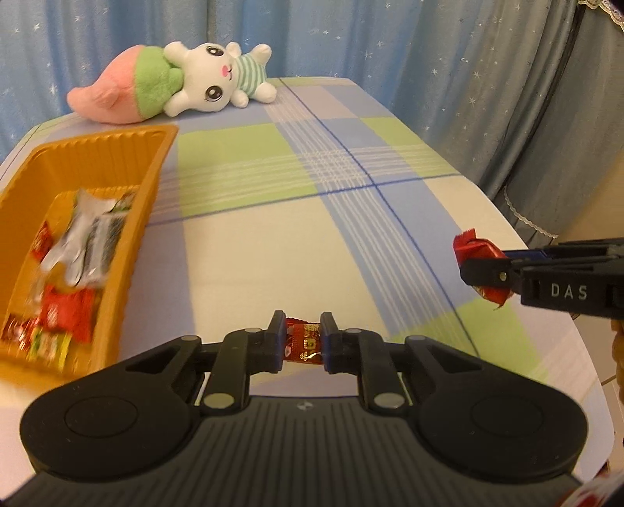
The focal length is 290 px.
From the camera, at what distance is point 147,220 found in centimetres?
26.1

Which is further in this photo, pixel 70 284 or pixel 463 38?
pixel 463 38

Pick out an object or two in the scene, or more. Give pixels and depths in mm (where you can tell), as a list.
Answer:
- orange tray [151,194]
- small red candy [304,345]
- table [273,250]: 260 mm

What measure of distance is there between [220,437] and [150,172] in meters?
0.226

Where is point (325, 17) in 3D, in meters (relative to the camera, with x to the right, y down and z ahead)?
(0.050, -0.528, 0.512)

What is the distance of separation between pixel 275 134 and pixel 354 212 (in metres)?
0.176

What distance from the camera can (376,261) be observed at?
0.263 metres

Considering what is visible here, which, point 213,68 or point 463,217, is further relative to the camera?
point 213,68

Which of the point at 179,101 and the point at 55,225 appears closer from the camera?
the point at 55,225

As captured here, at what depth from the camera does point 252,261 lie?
0.820 ft

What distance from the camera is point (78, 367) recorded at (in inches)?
6.36

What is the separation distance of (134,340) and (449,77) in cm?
92.9

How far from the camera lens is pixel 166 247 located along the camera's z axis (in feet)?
0.818

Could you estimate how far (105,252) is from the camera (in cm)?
20.8

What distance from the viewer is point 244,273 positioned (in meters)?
0.241

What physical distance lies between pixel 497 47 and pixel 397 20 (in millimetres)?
469

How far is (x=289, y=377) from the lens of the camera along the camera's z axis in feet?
0.624

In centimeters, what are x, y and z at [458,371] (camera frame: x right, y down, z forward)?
(4.7, 3.8, 7.3)
